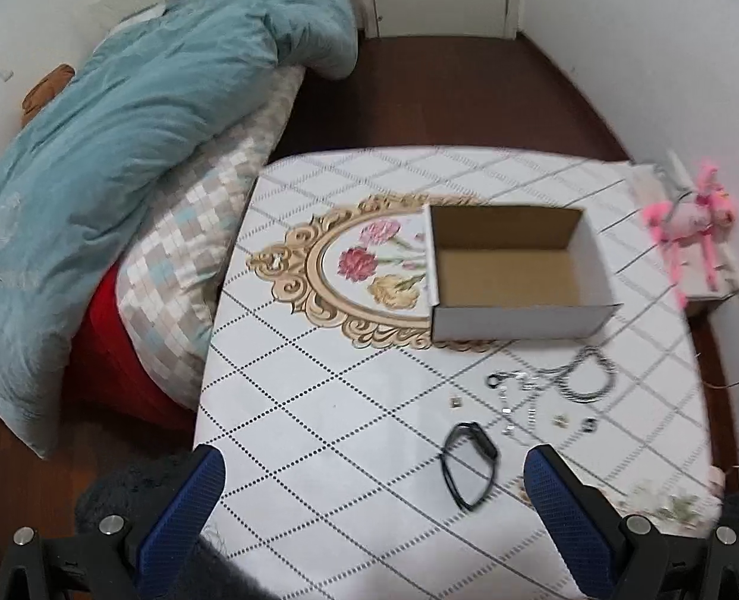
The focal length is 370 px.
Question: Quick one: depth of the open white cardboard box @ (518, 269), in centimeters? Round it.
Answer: around 38 cm

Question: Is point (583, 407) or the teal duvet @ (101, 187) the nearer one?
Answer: point (583, 407)

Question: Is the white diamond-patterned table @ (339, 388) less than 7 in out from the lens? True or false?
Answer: false

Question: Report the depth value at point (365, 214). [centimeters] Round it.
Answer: around 45 cm

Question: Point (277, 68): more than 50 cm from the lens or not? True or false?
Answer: true

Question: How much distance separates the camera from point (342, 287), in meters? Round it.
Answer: around 0.40 m

